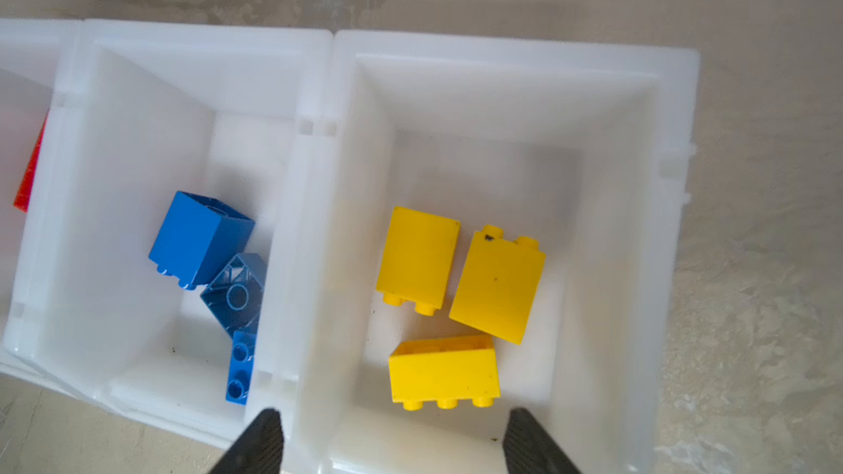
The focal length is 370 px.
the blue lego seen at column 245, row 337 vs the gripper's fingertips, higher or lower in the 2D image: higher
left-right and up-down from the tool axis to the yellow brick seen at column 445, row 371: 25 mm to the right / 41 mm down
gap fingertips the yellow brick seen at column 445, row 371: 75 mm
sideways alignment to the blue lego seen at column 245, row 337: 71 mm to the left
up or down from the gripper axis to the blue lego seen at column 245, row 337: down
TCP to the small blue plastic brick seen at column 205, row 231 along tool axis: 113 mm
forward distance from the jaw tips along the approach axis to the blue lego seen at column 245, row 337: 77 mm
